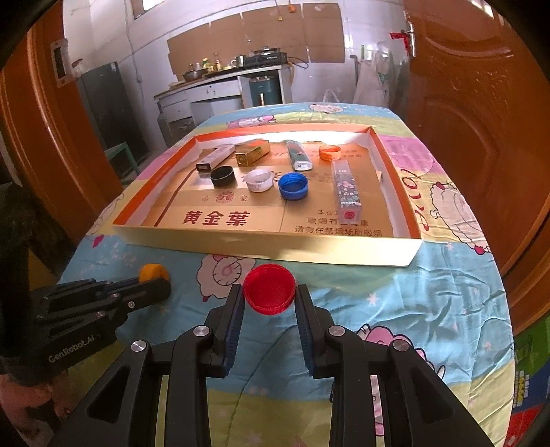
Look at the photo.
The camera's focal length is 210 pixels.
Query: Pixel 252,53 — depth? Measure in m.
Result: 1.201 meters.
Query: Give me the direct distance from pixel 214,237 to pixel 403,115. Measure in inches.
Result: 62.6 inches.
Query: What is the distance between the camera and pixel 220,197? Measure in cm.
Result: 23.5 centimeters.
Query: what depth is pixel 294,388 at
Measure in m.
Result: 0.102 meters.
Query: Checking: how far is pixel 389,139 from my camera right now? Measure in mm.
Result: 304 millimeters.
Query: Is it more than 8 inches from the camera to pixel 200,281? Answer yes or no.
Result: No.
